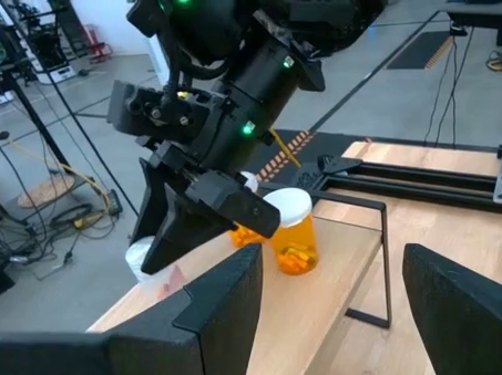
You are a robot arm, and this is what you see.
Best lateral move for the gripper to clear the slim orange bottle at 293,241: right.
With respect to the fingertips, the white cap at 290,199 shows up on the left side of the frame.
